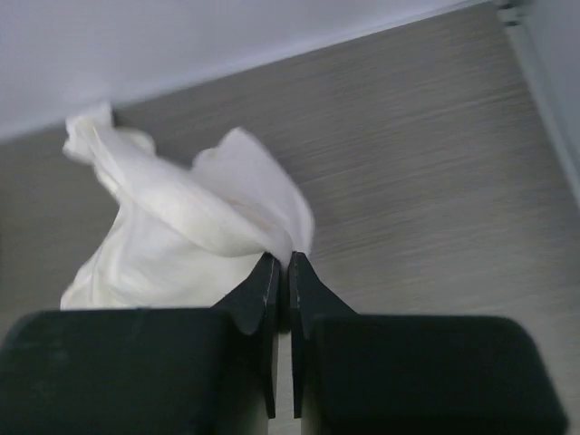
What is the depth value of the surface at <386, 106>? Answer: Approximately 509 mm
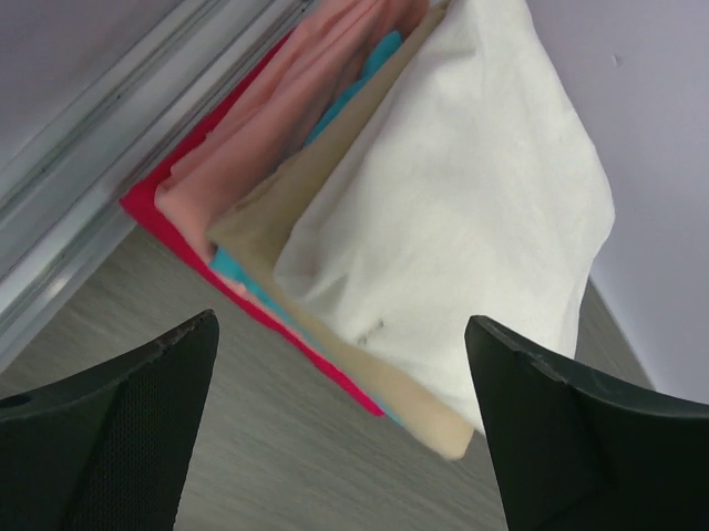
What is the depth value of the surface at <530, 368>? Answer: Approximately 98 mm
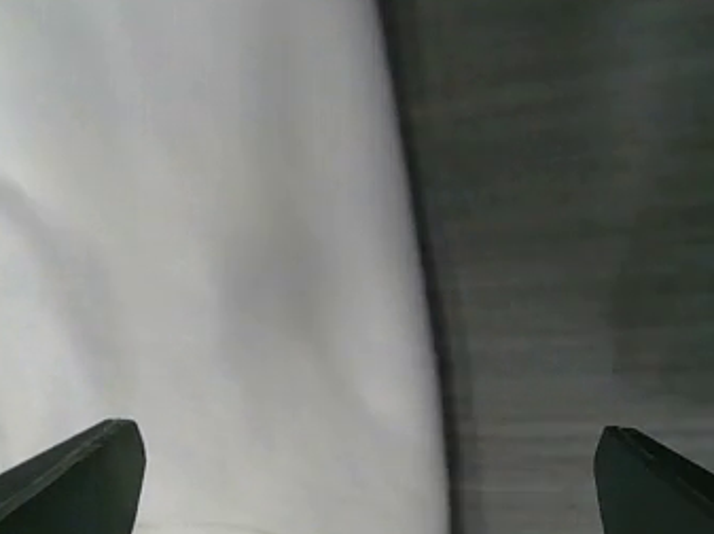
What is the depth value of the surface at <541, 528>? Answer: Approximately 182 mm
